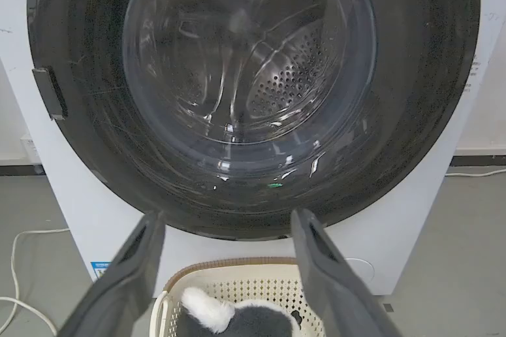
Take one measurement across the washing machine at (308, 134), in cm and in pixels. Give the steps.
Actual size ≈ 58.8 cm
Endpoints: (31, 134), (459, 134)
Size in the image = 459 - 31 = 428 px
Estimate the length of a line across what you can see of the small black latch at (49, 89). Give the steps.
Actual size ≈ 6.0 cm
Endpoints: (41, 67), (60, 119)
Size in the image = sqrt((60 - 41)^2 + (119 - 67)^2) = 55 px
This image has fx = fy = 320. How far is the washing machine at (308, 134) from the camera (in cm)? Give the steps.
Distance = focal length * actual size / size in the image = 320 * 58.8 / 428 = 44.0 cm
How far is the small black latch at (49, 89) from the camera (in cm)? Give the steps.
Distance = focal length * actual size / size in the image = 320 * 6.0 / 55 = 34.9 cm
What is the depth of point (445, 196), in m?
0.94
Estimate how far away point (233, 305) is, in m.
0.55
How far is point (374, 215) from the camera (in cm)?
51.3
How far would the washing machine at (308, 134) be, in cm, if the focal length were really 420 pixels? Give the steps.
Distance = focal length * actual size / size in the image = 420 * 58.8 / 428 = 57.7 cm
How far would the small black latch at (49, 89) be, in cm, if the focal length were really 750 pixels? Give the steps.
Distance = focal length * actual size / size in the image = 750 * 6.0 / 55 = 81.8 cm
